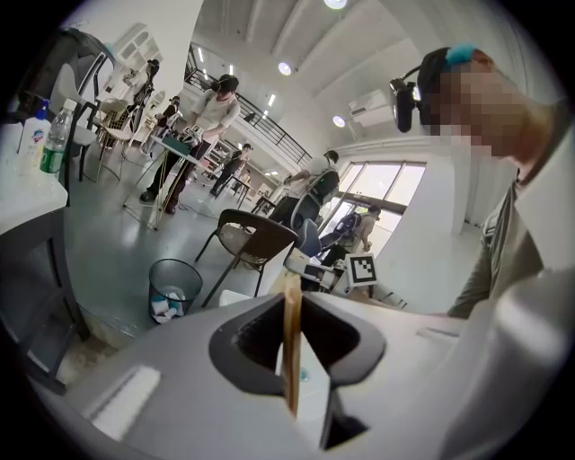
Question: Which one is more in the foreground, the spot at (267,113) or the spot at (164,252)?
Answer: the spot at (164,252)

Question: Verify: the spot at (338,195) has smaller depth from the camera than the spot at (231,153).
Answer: no

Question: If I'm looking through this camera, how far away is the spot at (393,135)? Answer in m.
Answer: 3.25m

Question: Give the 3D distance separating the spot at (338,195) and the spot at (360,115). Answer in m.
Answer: 3.02m

